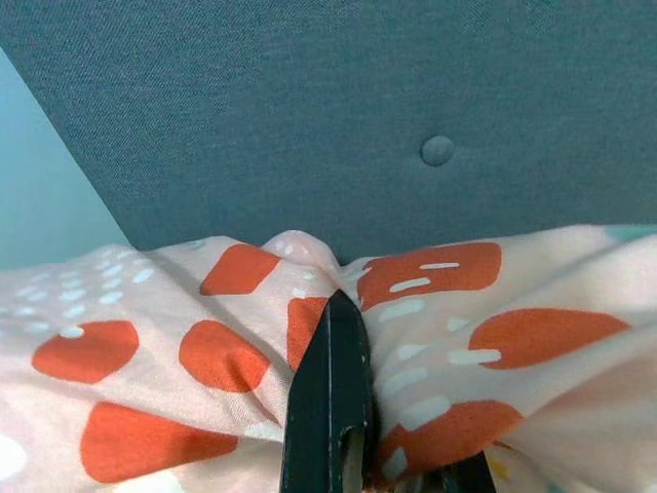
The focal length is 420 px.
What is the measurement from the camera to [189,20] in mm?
228

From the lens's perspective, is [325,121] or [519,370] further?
[325,121]

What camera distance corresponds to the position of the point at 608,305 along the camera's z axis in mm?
77

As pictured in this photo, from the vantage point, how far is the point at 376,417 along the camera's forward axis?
75mm

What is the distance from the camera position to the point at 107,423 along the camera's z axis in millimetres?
82

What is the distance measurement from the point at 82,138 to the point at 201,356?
24.0 centimetres

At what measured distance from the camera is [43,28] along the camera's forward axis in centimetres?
22.7

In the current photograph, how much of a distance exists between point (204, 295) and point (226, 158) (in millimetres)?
184

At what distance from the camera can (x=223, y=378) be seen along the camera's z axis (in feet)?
0.286

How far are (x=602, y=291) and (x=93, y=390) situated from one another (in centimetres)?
10.3

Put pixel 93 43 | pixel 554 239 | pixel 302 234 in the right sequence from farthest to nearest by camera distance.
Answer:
pixel 93 43 → pixel 302 234 → pixel 554 239

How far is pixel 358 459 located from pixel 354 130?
24.3 cm

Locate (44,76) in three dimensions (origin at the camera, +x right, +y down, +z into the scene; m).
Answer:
(-0.166, -0.097, 0.243)

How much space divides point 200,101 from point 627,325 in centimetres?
24.8

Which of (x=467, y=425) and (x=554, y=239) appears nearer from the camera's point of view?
(x=467, y=425)

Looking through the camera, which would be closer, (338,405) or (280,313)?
(338,405)

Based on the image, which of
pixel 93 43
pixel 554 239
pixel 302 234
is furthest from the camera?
pixel 93 43

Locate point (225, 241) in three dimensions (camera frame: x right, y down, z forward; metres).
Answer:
(-0.037, 0.000, 0.149)

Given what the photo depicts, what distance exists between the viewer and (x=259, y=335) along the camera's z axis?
4.03 inches

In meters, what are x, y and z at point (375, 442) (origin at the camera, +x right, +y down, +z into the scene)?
(0.008, 0.035, 0.073)

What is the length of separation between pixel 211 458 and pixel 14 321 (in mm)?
69

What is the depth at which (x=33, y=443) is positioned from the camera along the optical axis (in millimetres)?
82

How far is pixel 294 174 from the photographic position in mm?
302
